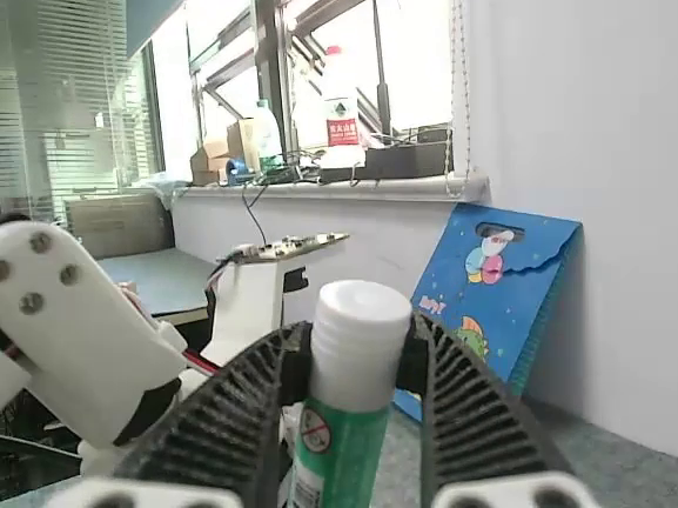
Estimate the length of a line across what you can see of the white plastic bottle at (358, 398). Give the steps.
Physical size ~ 1.8 cm
Endpoints: (309, 390), (389, 403)
Size in pixels = sqrt((389 - 309)**2 + (403 - 390)**2) = 81 px
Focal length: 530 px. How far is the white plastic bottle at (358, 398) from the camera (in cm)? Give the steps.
Depth = focal length * physical size / size in pixels = 530 * 1.8 / 81 = 11.8 cm
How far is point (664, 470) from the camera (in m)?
0.461
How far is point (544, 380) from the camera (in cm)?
60.1
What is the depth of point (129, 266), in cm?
179.7
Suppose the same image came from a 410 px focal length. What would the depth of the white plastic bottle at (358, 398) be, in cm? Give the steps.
Depth = focal length * physical size / size in pixels = 410 * 1.8 / 81 = 9.1 cm
